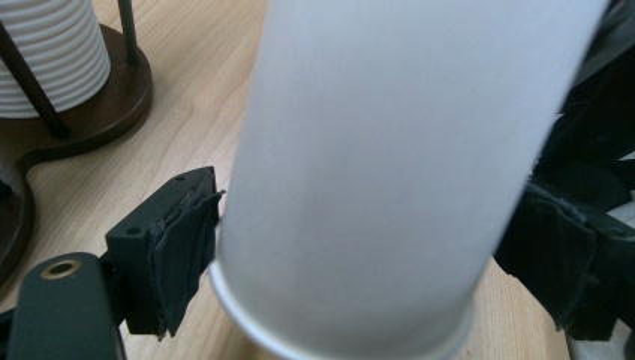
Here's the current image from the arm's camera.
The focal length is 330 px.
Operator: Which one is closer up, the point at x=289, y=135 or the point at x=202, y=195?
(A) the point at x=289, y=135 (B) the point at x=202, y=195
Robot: (A)
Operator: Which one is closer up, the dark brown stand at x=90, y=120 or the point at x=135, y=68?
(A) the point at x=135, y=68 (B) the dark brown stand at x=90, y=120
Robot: (B)
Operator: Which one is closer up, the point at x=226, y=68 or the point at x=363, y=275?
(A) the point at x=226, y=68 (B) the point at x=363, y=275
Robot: (B)
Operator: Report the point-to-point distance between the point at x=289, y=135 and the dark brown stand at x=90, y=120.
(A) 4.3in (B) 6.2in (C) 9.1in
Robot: (B)
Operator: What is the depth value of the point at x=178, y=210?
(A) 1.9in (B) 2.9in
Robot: (B)
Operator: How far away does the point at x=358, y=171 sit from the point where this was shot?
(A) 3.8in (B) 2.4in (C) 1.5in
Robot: (B)
